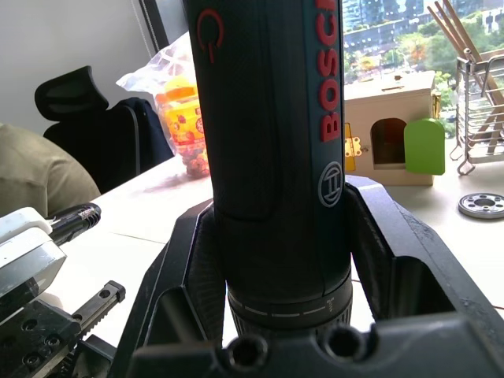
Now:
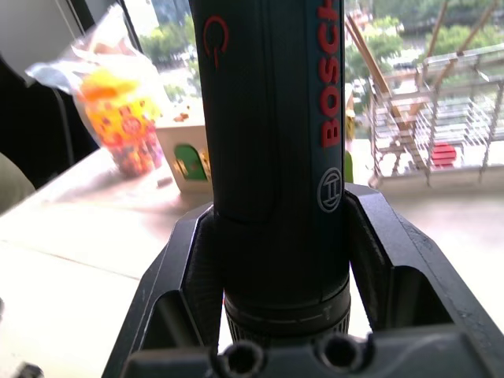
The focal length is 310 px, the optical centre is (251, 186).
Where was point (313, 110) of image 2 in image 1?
on the gripper
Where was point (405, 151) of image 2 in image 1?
[502, 131]
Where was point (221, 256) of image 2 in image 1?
on the gripper
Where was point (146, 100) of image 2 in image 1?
hidden
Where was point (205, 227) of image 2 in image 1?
on the gripper
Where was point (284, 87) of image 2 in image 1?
on the gripper
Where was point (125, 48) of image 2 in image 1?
hidden
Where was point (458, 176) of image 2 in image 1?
out of view
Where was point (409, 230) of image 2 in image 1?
on the gripper
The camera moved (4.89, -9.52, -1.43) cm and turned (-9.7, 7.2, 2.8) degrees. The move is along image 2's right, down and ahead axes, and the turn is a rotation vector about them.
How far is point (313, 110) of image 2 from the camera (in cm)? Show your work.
Same point in image 1: it moves with the camera, so can't triangulate
Estimated depth ~ 6.5 cm
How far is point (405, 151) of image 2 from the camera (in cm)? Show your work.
Same point in image 1: (502, 131)
Lens distortion: small
Without the rotation = (502, 131) rotated by (9.7, -7.2, -2.8) degrees = (449, 71)
Shift in y = 71 - 151 = -80 px
Pixels from centre = 71 - 186 = -115 px
Depth = (focal length * move down - pixels from centre * move ahead) / shift = (310 * (-9.52) - (-115) * (-1.43)) / (-80) = (-2951.2 - 164.45) / (-80) = -3115.65 / (-80) = 38.9 cm
